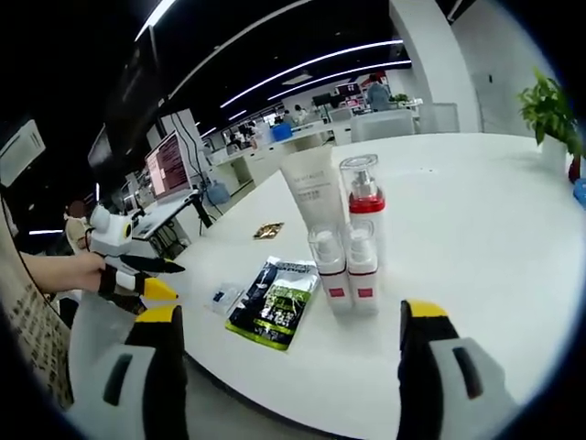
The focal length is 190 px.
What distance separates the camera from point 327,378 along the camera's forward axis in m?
0.147

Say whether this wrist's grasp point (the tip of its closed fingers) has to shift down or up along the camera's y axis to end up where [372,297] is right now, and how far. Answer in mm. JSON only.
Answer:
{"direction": "down", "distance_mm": 25}

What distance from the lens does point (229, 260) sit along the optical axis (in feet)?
1.357

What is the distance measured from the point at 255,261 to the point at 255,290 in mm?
87

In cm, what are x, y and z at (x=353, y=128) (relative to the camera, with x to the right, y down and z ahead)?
(40.9, -59.0, 111.0)

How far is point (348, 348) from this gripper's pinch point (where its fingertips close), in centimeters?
10.9

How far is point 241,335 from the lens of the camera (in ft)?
0.752

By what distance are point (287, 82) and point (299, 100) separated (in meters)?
0.685

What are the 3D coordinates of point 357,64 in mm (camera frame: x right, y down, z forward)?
(1786, -4156, 3697)

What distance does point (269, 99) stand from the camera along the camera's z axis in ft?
15.345

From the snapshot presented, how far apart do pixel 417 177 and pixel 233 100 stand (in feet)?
16.855

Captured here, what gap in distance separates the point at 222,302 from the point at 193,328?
0.073 m

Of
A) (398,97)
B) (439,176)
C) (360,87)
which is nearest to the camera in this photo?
(439,176)

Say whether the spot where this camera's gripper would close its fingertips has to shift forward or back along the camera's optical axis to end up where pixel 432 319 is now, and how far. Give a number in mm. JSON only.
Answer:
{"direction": "back", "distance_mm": 65}

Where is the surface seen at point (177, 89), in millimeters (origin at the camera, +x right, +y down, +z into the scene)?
(-2152, -2462, 2548)

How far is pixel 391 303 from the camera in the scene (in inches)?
7.72

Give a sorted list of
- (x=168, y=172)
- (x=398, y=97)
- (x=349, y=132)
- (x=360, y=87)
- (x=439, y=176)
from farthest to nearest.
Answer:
(x=360, y=87)
(x=398, y=97)
(x=349, y=132)
(x=168, y=172)
(x=439, y=176)

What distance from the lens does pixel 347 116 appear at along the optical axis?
9.322 feet

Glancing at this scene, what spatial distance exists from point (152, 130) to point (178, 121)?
0.711m

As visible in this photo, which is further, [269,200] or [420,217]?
[269,200]

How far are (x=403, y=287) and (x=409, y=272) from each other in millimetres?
27

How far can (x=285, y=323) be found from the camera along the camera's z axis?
22.7cm

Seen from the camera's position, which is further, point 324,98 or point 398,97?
point 324,98

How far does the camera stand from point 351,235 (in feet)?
0.523

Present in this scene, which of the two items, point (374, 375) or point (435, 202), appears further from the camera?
point (435, 202)

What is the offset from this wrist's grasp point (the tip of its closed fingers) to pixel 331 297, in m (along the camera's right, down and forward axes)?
(0.033, 0.029, 0.067)

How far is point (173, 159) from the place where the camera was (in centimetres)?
57.9
